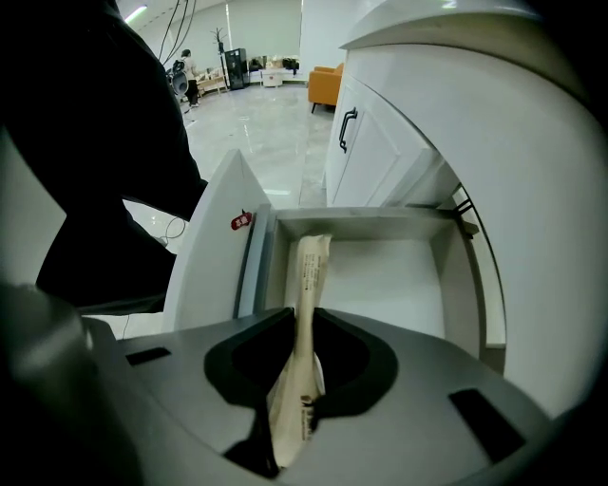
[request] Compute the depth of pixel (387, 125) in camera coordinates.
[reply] Approximately 15.9 cm.
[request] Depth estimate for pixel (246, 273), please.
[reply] Approximately 11.6 cm.
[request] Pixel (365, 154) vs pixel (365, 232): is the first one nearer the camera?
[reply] No.
